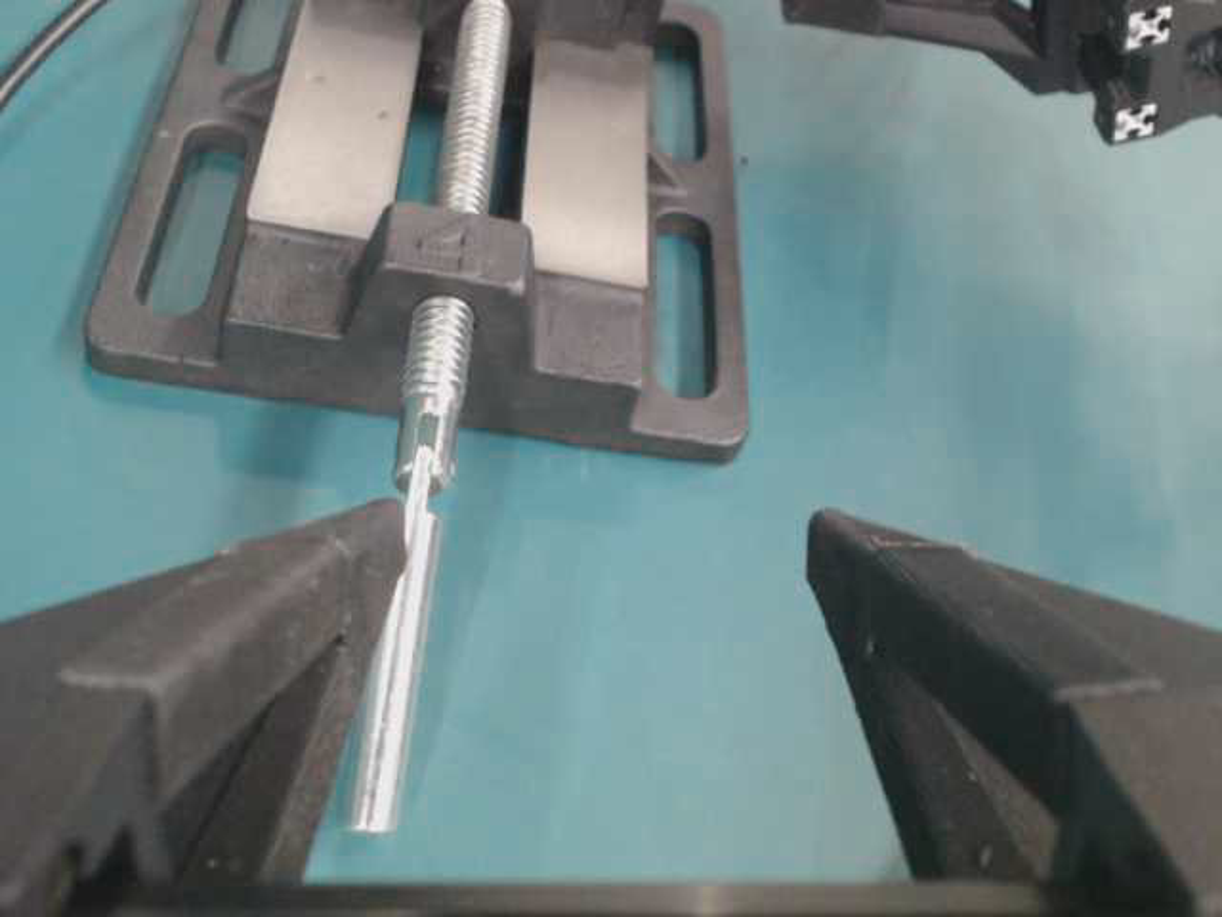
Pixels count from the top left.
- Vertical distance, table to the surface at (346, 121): 1.0 in
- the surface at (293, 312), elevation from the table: 1.0 in
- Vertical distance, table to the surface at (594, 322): 1.0 in
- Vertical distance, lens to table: 9.4 in
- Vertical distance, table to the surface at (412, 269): 1.9 in
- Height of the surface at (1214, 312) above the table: 0.0 in
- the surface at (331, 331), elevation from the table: 1.0 in
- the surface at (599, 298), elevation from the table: 1.0 in
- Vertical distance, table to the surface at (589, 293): 1.0 in
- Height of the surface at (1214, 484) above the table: 0.0 in
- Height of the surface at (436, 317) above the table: 1.7 in
